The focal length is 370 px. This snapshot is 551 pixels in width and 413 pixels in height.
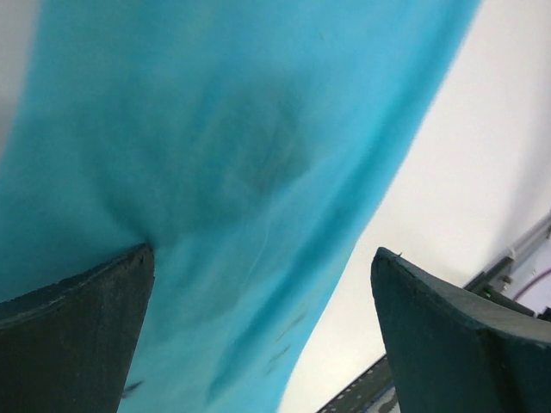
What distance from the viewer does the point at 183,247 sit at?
158 millimetres

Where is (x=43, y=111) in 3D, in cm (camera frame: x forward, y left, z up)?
(10.9, 6.9, 2.8)

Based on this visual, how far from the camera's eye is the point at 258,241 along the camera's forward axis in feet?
0.606

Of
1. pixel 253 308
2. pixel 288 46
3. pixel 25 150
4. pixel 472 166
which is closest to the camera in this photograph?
pixel 25 150

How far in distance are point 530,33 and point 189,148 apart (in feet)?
1.020

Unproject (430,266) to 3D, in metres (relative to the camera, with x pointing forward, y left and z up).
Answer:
(0.354, -0.149, -0.057)

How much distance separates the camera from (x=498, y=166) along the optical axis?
369 millimetres

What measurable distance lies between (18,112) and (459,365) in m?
0.130

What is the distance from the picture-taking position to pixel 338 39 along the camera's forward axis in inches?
6.46

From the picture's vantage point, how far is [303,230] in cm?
20.7

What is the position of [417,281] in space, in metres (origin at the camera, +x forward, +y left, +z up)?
(0.103, -0.040, -0.021)

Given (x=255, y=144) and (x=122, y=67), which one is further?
(x=255, y=144)

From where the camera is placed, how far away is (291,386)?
0.272 metres

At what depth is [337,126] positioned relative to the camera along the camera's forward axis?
18.5 cm

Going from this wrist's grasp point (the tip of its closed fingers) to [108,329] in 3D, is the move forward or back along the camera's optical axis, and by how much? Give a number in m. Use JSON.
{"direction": "back", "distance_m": 0.040}

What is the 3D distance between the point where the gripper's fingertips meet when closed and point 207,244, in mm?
29

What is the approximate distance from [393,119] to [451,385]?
163mm

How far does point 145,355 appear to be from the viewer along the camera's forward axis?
0.554 feet

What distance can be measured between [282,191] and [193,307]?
7.0 centimetres

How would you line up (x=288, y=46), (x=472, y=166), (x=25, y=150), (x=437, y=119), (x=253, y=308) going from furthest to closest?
1. (x=472, y=166)
2. (x=437, y=119)
3. (x=253, y=308)
4. (x=288, y=46)
5. (x=25, y=150)

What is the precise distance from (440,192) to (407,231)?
4.5 cm

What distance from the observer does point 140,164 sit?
132 millimetres

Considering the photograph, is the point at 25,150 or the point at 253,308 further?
the point at 253,308

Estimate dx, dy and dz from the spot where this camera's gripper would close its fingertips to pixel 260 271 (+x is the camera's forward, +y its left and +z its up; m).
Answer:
(0.048, 0.002, -0.016)

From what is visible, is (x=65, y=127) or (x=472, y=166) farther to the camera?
(x=472, y=166)

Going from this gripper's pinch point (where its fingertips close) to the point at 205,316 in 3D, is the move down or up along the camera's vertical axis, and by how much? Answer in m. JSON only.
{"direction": "down", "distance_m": 0.036}

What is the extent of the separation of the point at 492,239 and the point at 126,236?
0.446m
